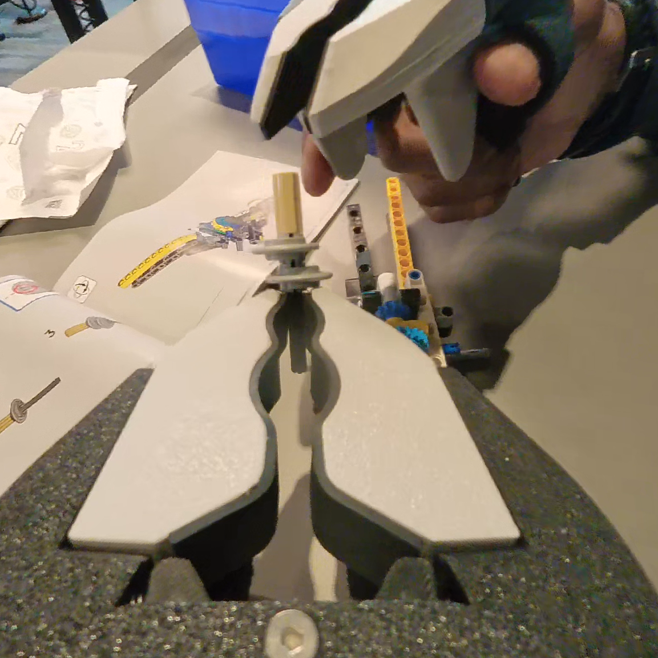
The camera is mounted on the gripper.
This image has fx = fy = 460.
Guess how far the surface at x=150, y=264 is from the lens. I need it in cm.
Approx. 27.0 cm.
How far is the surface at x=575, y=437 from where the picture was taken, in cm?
Approx. 20.7 cm.
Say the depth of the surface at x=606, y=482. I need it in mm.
Approx. 195 mm.
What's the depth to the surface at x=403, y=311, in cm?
Approx. 18.5 cm.
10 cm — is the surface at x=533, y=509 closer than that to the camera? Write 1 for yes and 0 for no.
1
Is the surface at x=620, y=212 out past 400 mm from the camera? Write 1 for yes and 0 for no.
0
